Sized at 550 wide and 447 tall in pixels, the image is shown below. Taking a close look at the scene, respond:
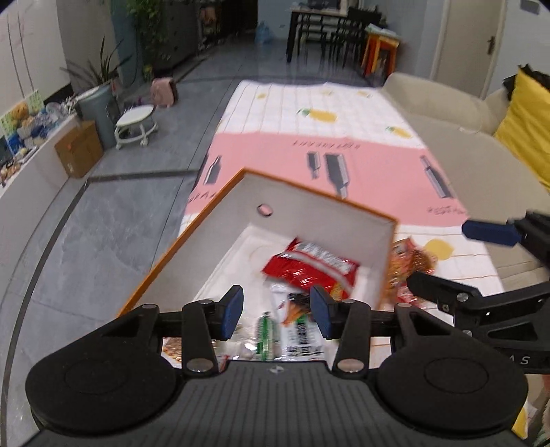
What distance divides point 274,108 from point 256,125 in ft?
0.42

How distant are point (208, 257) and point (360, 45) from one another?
3345 millimetres

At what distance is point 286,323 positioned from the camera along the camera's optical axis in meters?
0.29

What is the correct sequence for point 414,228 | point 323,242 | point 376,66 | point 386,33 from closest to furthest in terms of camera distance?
1. point 323,242
2. point 414,228
3. point 386,33
4. point 376,66

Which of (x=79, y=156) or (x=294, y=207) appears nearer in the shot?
(x=294, y=207)

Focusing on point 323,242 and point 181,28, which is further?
point 181,28

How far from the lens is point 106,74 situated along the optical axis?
131.4 cm

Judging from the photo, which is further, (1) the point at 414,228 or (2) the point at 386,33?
(2) the point at 386,33

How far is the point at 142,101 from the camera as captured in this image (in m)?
1.78

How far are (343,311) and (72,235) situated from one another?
48.74 inches

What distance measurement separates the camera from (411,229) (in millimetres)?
425

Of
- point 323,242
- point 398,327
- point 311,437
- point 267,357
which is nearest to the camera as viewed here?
point 311,437

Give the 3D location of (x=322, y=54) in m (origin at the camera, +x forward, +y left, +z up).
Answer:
(2.995, -0.663, 2.512)

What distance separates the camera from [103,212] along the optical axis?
3.235 ft

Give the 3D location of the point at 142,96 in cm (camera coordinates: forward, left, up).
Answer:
(190.6, 123.7, 124.2)

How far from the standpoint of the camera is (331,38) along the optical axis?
9.214 feet

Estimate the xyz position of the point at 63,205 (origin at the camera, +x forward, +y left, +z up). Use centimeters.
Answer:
(101.2, 113.1, 13.2)

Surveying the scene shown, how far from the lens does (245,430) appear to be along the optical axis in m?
0.04

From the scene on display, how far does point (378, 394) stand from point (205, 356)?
0.155ft

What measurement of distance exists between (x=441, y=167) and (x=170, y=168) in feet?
3.78

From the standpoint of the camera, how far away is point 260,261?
0.37 m

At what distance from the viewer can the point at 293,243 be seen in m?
0.38

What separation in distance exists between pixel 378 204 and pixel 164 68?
9.562ft
